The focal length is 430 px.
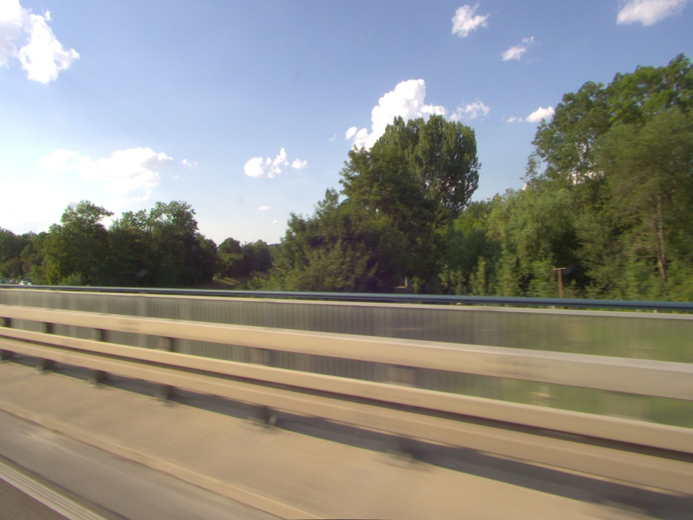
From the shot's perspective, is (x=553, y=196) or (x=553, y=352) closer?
(x=553, y=352)

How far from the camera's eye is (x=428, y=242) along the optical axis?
1601 inches

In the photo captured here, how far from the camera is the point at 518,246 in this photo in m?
41.5

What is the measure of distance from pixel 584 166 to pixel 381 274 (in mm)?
29741

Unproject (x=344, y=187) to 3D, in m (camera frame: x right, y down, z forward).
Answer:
(-0.29, -7.14, 43.85)

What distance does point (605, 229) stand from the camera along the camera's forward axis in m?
36.3

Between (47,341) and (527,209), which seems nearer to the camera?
(47,341)

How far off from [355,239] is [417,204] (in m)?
19.0

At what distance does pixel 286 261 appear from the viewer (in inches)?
1114

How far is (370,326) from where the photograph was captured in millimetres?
4233

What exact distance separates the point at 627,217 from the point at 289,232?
3203 centimetres

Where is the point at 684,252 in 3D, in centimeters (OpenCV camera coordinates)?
(2675, -55, 3438)

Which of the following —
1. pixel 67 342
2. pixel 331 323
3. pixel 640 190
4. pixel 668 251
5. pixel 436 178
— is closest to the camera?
pixel 331 323

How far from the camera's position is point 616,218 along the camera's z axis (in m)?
41.4

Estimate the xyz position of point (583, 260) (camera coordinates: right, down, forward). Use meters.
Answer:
(21.19, 0.02, 38.61)

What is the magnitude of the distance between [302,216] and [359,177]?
14554 mm

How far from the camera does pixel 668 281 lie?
107ft

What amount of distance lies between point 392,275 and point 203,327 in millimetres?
23420

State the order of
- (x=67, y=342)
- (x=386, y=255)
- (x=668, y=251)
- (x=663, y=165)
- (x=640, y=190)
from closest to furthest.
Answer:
(x=67, y=342)
(x=386, y=255)
(x=640, y=190)
(x=668, y=251)
(x=663, y=165)

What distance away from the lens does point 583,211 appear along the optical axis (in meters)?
45.1

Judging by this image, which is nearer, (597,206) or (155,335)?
(155,335)

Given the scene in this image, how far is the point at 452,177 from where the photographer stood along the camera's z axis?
80.3 m

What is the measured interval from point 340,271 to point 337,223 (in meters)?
4.60
